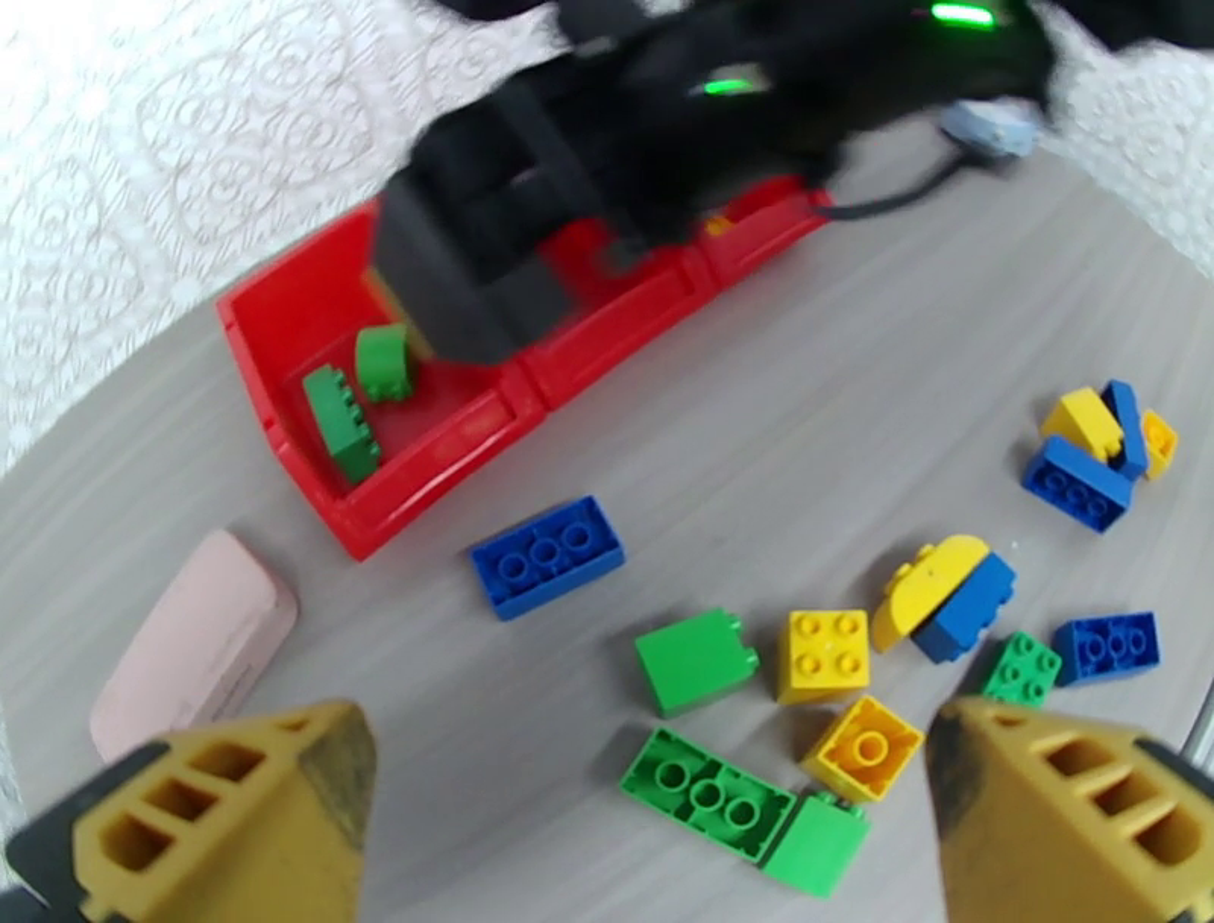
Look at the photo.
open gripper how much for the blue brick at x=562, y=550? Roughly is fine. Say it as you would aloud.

four centimetres

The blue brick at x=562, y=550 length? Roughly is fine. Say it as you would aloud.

six centimetres

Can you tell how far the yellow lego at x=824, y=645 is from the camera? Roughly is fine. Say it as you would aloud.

twenty-three centimetres

